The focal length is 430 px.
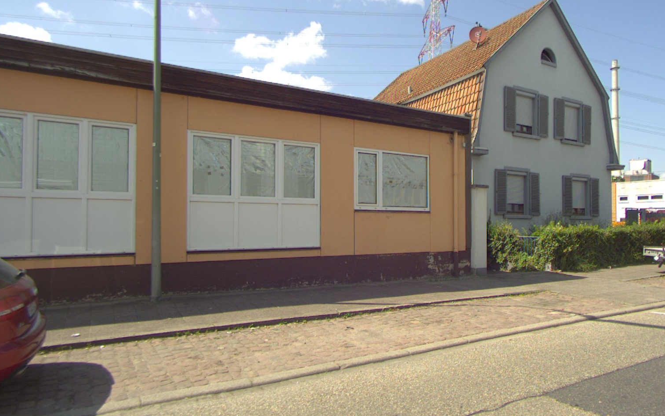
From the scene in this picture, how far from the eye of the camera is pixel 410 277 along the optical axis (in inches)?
395

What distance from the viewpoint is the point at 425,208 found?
10.9 metres

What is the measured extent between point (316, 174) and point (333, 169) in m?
0.43

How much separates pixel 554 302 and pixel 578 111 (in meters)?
14.3

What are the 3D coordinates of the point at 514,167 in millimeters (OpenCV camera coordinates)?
(7106, -1509, 16607)

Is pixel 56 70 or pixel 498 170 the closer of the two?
pixel 56 70

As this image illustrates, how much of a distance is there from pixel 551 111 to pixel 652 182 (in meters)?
29.7

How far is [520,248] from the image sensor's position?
548 inches

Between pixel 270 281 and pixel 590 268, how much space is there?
9.53 metres

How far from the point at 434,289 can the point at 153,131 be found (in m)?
5.94

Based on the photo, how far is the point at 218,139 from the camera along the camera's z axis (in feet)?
27.9

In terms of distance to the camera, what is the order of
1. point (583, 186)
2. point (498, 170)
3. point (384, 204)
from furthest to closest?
point (583, 186), point (498, 170), point (384, 204)

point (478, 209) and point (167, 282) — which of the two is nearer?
point (167, 282)

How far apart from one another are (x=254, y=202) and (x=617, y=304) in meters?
7.07

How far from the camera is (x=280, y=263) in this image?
8972 millimetres

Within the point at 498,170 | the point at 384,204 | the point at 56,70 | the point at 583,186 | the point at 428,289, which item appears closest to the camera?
the point at 56,70

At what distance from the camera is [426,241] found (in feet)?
35.6

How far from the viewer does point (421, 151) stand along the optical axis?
10820 mm

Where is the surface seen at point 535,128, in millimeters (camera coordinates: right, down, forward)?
(8229, -3086, 17206)

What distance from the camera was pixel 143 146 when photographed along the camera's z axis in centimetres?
775

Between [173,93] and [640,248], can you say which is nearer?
[173,93]

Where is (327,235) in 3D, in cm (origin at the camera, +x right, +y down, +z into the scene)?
(-9, 57, 947)

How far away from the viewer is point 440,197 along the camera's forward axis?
11084 mm
